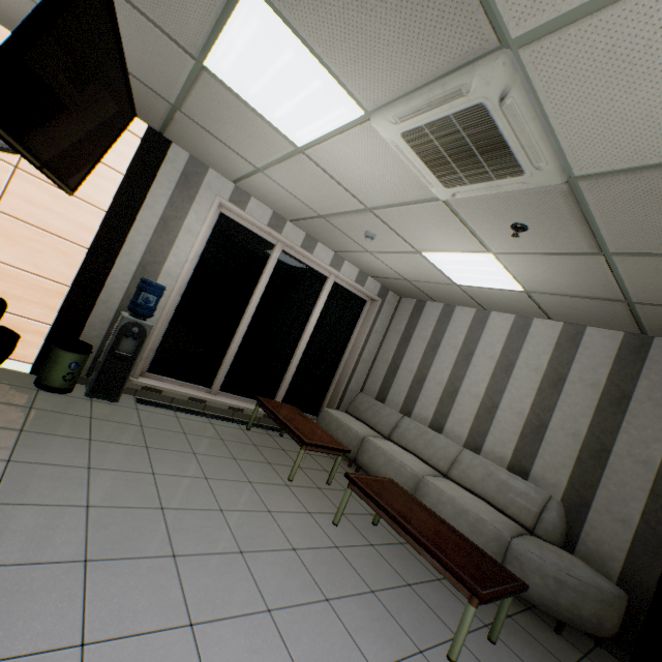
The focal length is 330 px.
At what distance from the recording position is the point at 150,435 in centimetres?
365

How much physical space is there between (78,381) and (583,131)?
17.8 feet

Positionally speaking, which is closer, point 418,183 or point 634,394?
point 418,183

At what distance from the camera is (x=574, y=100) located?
5.47 ft

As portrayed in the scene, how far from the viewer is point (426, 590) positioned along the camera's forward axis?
3008 mm

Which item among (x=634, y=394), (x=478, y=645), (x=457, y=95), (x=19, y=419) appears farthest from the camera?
(x=634, y=394)

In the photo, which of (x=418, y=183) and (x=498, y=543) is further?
(x=498, y=543)

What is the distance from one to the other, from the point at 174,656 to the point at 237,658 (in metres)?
0.32

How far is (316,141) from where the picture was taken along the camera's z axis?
2943 mm

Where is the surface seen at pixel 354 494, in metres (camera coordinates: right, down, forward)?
(0.31, 2.20, 4.43)

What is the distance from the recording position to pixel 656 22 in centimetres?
126

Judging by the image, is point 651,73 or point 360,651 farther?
point 360,651

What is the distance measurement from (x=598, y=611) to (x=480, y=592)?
6.41ft

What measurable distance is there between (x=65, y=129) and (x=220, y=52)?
3.89 ft

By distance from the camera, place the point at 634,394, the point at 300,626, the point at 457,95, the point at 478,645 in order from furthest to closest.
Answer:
1. the point at 634,394
2. the point at 478,645
3. the point at 300,626
4. the point at 457,95

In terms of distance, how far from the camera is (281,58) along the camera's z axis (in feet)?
7.17

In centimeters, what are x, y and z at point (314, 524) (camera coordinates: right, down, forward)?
(-16, 193, 329)

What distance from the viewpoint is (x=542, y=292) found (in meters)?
3.96

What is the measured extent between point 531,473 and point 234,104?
5.33 meters

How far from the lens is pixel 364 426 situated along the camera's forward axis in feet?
19.4

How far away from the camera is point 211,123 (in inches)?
133

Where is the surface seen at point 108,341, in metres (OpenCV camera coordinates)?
(-2.76, 0.13, 4.09)

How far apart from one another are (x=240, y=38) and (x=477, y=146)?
1.70 metres
